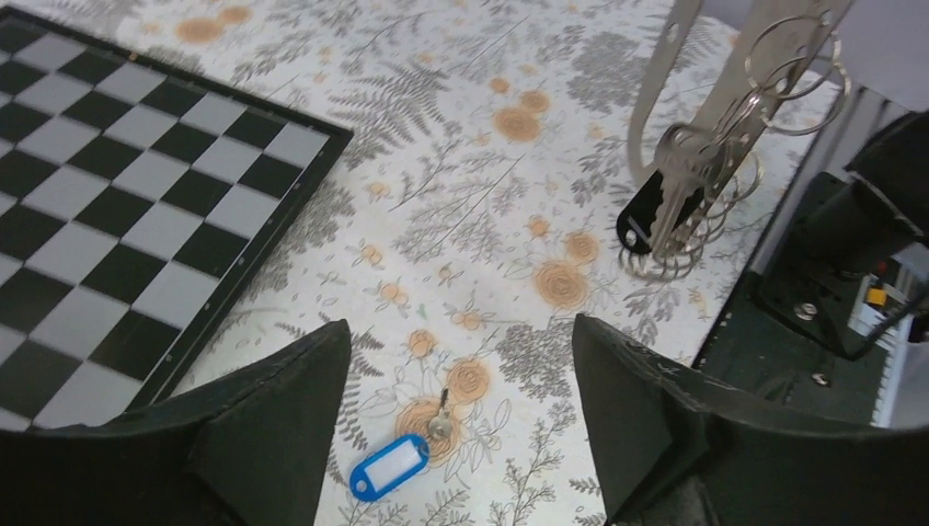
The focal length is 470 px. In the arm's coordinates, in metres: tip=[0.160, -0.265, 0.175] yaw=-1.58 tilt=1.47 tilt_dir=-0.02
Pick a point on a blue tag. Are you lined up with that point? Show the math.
Blue tag: pixel (385, 470)
Where the gripper would land, going straight down: (421, 445)
Error right in the image ≈ -0.020 m
Error up in the image ≈ -0.014 m
Image right, in the arm's axes = (cos(yaw), sin(yaw)) = (cos(-1.58), sin(-1.58)) = (-0.009, -1.000)
Image up, in the arm's axes = (-sin(yaw), cos(yaw)) = (1.000, -0.009)
Move = error right * image right + error up * image up = -0.020 * (-0.009, -1.000) + (-0.014) * (1.000, -0.009) = (-0.014, 0.020) m
New position = tip + move = (0.160, -0.265) + (-0.014, 0.020) = (0.146, -0.245) m
Distance to move = sqrt((-0.014)^2 + 0.020^2) = 0.024 m
Lined up (within 0.02 m)? 0.024 >= 0.02, so no
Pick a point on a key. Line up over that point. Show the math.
Key: pixel (439, 424)
Where the gripper would land, going straight down: (421, 445)
Error right in the image ≈ 0.010 m
Error up in the image ≈ 0.014 m
Image right, in the arm's axes = (cos(yaw), sin(yaw)) = (cos(-1.58), sin(-1.58)) = (-0.009, -1.000)
Image up, in the arm's axes = (-sin(yaw), cos(yaw)) = (1.000, -0.009)
Move = error right * image right + error up * image up = 0.010 * (-0.009, -1.000) + 0.014 * (1.000, -0.009) = (0.014, -0.010) m
New position = tip + move = (0.160, -0.265) + (0.014, -0.010) = (0.174, -0.275) m
Distance to move = sqrt(0.014^2 + (-0.010)^2) = 0.017 m
Lined up to begin with (within 0.02 m)? 0.017 < 0.02, so yes
